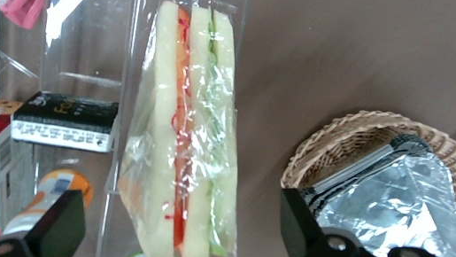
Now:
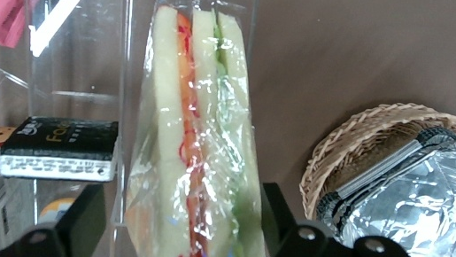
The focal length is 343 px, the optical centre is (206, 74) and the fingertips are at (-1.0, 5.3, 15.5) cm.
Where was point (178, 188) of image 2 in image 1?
[168, 150]
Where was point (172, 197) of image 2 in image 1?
[162, 155]
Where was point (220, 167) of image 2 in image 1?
[204, 136]
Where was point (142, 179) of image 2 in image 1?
[137, 147]
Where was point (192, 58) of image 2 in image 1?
[188, 46]
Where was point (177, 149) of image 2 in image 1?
[170, 119]
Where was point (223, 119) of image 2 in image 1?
[210, 98]
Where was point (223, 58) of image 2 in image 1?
[215, 48]
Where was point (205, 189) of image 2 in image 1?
[191, 152]
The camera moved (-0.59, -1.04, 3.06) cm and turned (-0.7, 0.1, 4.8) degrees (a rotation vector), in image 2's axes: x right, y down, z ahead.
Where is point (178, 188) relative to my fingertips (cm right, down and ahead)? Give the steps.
Same point in image 1: (168, 150)
Lens distortion: small
With the camera's turn undone = (168, 150) rotated by (0.7, -0.1, -4.8) degrees = (174, 149)
Disparity in y = 149 - 188 = -39 px
Pixels from centre = 149 - 74 = 75 px
Depth = (focal length * move down - pixels from centre * move ahead) / disparity = (343 * (-1.04) - 75 * 3.06) / (-39) = (-356.72 - 229.5) / (-39) = -586.22 / (-39) = 15.0 cm
Right of the camera = (x - centre x) * depth / focal length = (178 - 206) * 15.0 / 343 = -1.2 cm
Down from the camera = (y - centre y) * depth / focal length = (188 - 74) * 15.0 / 343 = 5.0 cm
From the fingertips = (right, down, depth) - fingertips = (-1.2, 5.0, 15.0) - (-1.0, 5.3, 15.5) = (-0.2, -0.3, -0.5) cm
If I closed now, would that point be between the fingertips? yes
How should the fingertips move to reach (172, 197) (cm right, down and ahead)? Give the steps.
Same point in image 1: (162, 155)
Lens distortion: small
With the camera's turn undone = (162, 155) rotated by (0.7, -0.1, -4.8) degrees = (168, 154)
Disparity in y = 154 - 197 = -43 px
Pixels from centre = 154 - 74 = 80 px
Depth = (focal length * move down - pixels from centre * move ahead) / disparity = (343 * (-1.04) - 80 * 3.06) / (-43) = (-356.72 - 244.8) / (-43) = -601.52 / (-43) = 14.0 cm
Right of the camera = (x - centre x) * depth / focal length = (172 - 206) * 14.0 / 343 = -1.4 cm
Down from the camera = (y - centre y) * depth / focal length = (197 - 74) * 14.0 / 343 = 5.0 cm
From the fingertips = (right, down, depth) - fingertips = (-1.4, 5.0, 14.0) - (-1.0, 5.3, 15.5) = (-0.4, -0.3, -1.5) cm
If I closed now, would that point be between the fingertips? yes
